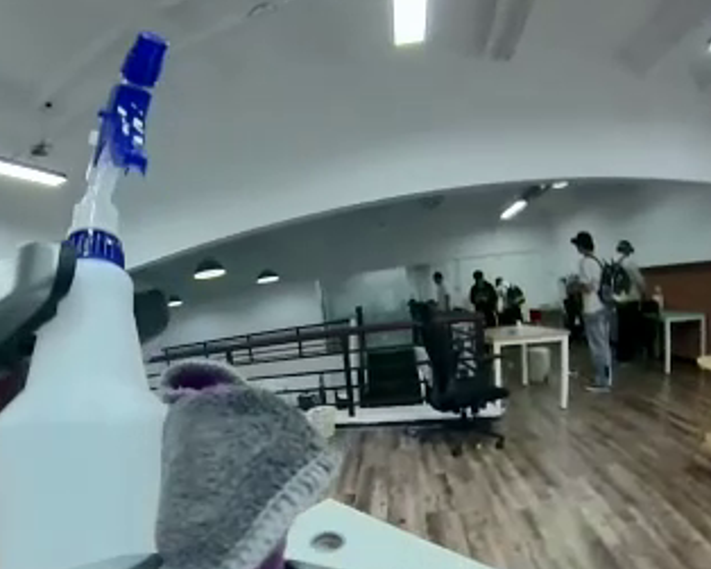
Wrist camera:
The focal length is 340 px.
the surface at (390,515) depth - 5.7 feet
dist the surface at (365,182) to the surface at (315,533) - 10.5 feet
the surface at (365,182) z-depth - 11.2 feet
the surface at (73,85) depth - 7.9 feet
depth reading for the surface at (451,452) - 8.5 feet
